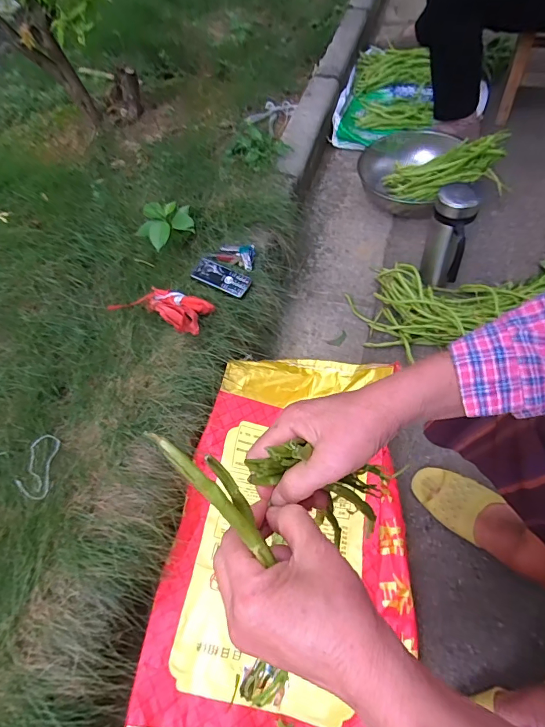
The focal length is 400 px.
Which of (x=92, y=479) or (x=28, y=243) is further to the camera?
(x=28, y=243)

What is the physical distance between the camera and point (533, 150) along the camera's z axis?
1.101m

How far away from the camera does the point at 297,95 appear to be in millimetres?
1402

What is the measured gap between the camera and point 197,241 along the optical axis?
3.094 feet

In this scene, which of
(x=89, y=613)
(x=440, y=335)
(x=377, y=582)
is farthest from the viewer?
(x=440, y=335)

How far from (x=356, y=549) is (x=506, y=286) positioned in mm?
696

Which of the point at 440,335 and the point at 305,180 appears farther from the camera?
the point at 305,180

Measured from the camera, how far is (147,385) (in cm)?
72.4

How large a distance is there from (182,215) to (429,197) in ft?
2.117

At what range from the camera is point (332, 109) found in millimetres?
1261

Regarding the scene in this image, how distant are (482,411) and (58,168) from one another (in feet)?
4.773

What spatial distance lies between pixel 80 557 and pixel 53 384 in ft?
1.233

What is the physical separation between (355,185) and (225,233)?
0.527 meters

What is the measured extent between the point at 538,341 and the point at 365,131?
1.264 metres

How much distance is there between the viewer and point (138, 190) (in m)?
1.125

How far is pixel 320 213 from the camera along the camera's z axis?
1160 mm

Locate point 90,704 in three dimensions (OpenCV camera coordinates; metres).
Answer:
(-0.236, 0.441, 0.519)

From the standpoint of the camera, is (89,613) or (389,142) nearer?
(89,613)

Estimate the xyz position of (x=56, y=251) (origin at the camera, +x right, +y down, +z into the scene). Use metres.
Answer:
(-0.548, -0.283, 1.019)

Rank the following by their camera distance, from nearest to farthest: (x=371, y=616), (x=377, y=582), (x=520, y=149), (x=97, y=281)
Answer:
(x=371, y=616), (x=377, y=582), (x=97, y=281), (x=520, y=149)

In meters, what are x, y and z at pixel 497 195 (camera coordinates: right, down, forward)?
(0.585, -0.436, 1.043)

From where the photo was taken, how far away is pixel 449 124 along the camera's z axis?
1.135 m

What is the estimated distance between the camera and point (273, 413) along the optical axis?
2.657 feet
